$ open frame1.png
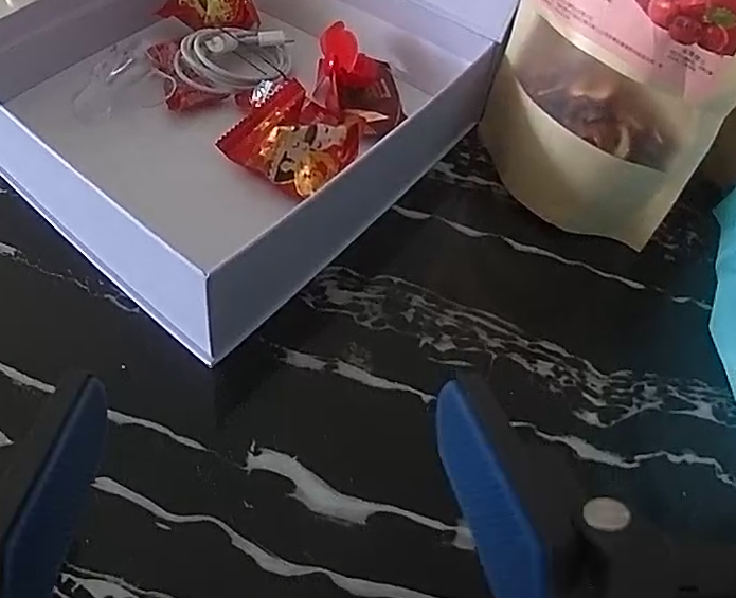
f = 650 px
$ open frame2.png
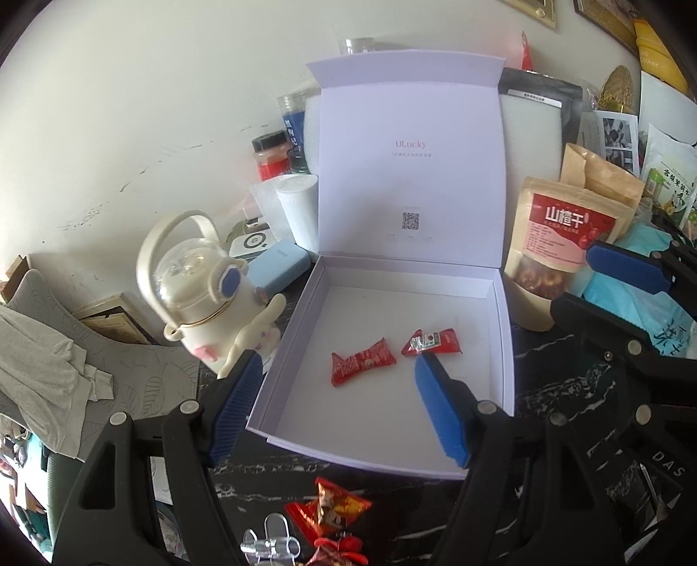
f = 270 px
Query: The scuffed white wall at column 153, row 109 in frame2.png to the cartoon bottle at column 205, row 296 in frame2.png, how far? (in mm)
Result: 438 mm
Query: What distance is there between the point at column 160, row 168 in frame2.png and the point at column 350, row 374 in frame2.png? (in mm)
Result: 522 mm
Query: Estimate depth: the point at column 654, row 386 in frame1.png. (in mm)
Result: 292 mm
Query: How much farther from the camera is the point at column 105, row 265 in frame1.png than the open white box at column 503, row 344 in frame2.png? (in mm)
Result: 54 mm
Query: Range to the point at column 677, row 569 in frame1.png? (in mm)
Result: 74 mm
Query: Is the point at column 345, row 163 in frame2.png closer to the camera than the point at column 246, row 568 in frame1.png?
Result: no
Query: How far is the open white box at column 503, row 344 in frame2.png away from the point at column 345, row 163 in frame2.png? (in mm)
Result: 268 mm
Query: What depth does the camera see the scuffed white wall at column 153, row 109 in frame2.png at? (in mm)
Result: 335 mm
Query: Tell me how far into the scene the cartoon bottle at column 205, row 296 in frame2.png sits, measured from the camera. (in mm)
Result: 196 mm
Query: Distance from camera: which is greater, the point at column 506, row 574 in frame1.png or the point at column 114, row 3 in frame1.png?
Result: the point at column 114, row 3 in frame1.png
